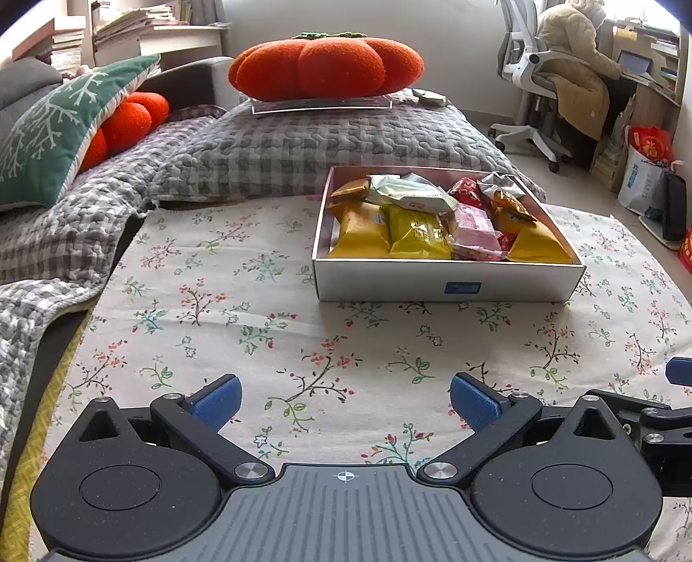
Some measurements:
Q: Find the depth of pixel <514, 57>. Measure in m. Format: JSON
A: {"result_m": 1.163}
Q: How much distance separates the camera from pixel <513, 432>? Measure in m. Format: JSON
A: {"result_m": 0.071}
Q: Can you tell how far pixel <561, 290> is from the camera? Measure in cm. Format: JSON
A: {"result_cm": 26.1}
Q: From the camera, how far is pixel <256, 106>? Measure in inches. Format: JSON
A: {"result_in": 18.3}
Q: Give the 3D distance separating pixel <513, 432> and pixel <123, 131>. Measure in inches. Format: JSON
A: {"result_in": 27.7}
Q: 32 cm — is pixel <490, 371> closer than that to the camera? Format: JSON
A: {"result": true}
